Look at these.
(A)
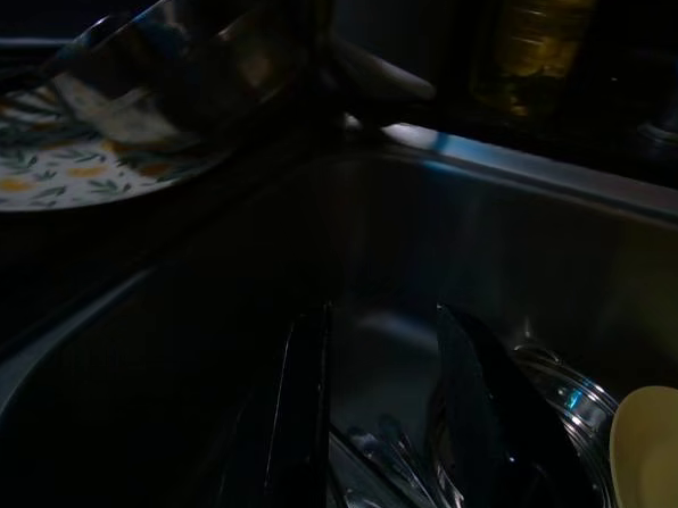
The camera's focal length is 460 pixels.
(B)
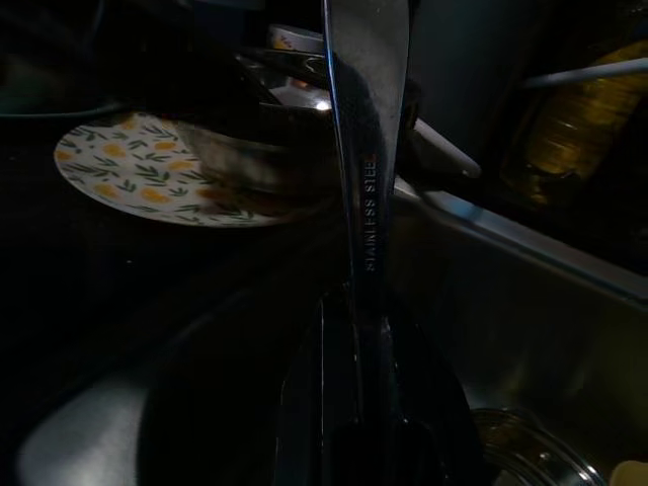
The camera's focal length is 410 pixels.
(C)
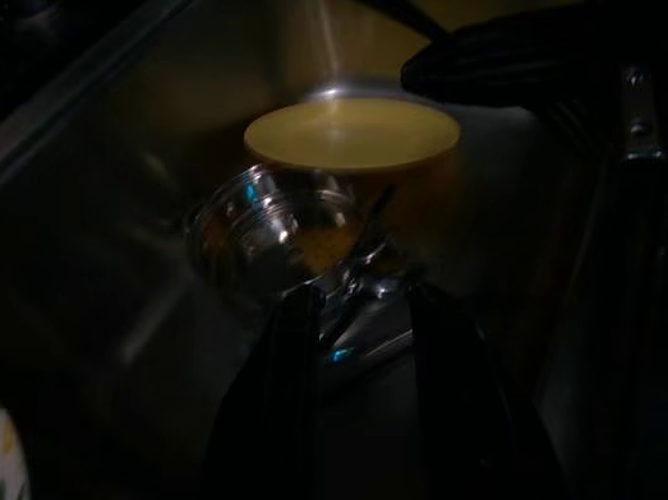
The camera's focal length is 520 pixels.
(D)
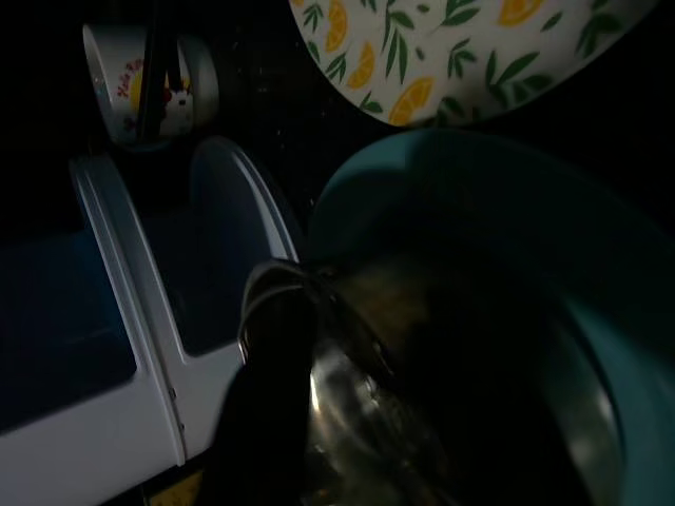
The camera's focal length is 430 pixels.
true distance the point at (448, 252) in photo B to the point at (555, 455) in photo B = 0.212 meters
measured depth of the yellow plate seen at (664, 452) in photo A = 0.322 meters
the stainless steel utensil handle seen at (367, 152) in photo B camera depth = 0.085 meters
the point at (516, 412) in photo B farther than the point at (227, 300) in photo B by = 0.171 meters
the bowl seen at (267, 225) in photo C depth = 0.491 meters
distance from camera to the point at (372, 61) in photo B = 0.086 meters
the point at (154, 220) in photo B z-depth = 0.216 meters
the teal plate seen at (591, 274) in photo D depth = 0.103 meters
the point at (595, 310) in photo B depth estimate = 0.359 meters
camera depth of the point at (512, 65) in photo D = 0.121 meters
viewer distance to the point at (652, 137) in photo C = 0.147 meters
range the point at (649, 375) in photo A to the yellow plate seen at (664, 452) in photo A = 0.080 meters
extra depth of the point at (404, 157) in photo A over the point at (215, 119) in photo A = 0.152 meters
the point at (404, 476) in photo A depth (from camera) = 0.357 meters
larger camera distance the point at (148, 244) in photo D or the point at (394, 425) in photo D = the point at (148, 244) in photo D
